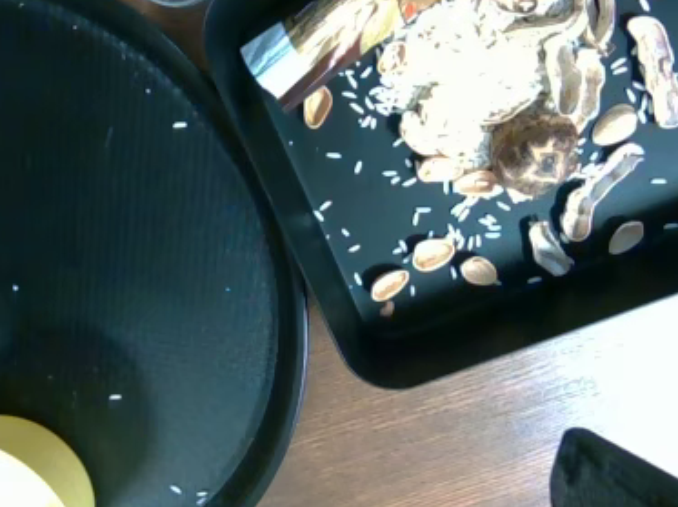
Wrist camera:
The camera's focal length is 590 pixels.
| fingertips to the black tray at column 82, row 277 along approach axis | 201 millimetres |
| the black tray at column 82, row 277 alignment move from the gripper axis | 99 millimetres left, 75 millimetres down |
